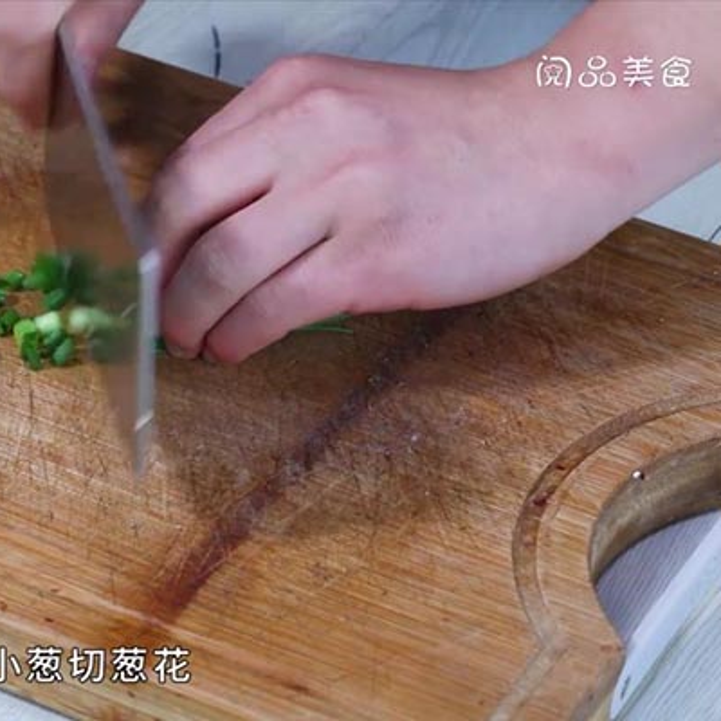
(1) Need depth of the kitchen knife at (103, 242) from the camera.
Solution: About 98.7 cm
